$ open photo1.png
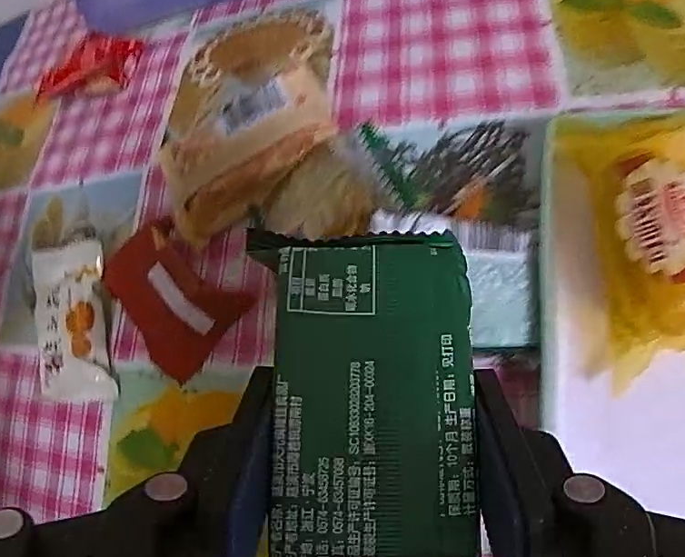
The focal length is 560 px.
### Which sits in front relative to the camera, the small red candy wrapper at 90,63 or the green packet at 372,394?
green packet

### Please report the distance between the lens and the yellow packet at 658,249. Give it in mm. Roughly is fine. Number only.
172

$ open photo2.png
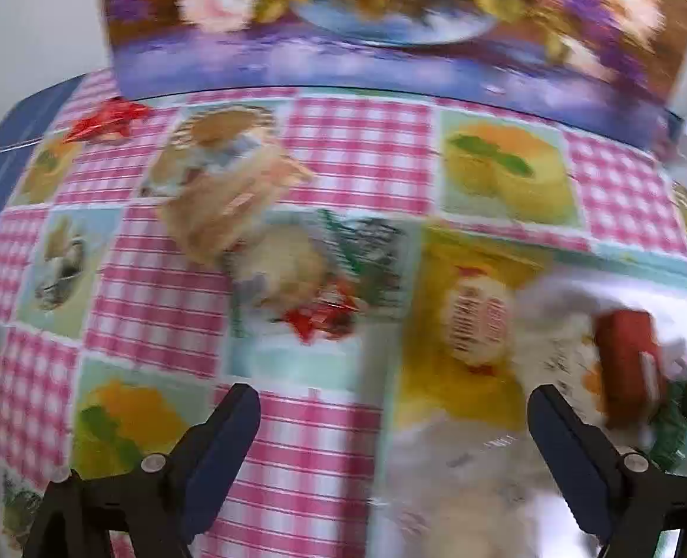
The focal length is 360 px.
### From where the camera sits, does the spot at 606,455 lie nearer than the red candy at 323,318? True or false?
true

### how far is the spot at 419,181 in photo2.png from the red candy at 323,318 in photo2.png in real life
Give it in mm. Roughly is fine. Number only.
122

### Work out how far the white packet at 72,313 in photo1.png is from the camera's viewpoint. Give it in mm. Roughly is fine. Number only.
275

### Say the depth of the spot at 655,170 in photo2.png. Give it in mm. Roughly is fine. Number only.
249

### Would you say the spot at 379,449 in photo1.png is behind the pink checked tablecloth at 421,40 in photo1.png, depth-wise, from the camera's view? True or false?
false

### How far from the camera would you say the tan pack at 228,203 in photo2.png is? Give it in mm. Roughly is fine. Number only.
215

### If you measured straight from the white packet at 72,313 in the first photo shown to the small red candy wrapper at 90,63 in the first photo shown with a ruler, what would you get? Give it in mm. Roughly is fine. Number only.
174

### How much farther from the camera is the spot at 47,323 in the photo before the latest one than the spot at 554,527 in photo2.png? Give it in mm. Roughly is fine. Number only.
140

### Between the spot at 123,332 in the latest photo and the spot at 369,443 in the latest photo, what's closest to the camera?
spot at 369,443 in the latest photo

